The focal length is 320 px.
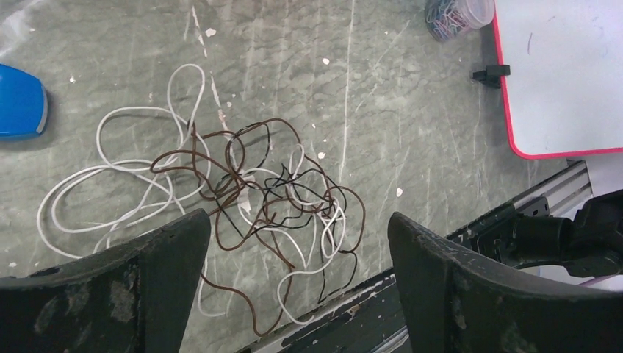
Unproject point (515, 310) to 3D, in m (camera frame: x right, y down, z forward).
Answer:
(0.038, 0.024, 0.058)

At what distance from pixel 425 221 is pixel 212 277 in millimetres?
247

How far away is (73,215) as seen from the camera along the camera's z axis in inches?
8.08

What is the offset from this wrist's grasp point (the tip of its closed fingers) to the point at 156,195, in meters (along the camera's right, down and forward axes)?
(-0.106, -0.005, 0.081)

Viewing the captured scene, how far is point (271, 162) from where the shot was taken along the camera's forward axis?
0.913 feet

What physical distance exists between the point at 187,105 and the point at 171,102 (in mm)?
12

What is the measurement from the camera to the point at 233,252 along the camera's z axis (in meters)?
0.26

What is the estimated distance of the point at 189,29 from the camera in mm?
251

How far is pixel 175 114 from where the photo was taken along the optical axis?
24.1 centimetres

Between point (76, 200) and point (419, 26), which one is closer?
point (76, 200)

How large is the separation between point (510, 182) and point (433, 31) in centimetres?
25.1

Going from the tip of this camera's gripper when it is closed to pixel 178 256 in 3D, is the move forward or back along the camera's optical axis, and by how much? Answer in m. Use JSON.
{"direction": "back", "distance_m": 0.035}

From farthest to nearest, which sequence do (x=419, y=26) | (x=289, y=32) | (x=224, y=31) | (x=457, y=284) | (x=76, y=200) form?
(x=419, y=26) > (x=289, y=32) > (x=224, y=31) > (x=76, y=200) > (x=457, y=284)

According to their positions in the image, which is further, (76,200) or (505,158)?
(505,158)

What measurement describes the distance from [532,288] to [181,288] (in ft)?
0.36

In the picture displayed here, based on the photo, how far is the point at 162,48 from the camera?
23.9 cm

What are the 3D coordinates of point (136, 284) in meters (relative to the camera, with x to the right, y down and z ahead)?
(-0.048, 0.029, 0.087)

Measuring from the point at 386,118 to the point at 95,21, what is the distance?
273 mm

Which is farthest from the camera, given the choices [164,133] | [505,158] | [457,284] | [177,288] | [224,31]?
[505,158]

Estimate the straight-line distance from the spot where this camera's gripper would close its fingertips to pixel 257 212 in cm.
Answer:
12.6

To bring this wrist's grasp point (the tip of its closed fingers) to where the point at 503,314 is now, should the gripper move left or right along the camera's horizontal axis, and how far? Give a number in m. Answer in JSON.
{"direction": "right", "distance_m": 0.044}

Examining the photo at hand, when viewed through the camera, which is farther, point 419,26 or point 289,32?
point 419,26

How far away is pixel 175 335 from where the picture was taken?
114 mm

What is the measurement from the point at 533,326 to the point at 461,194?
38.7cm

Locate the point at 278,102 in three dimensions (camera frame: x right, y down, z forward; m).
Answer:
(-0.029, -0.068, 0.285)

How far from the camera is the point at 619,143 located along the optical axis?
380mm

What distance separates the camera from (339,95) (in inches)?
12.61
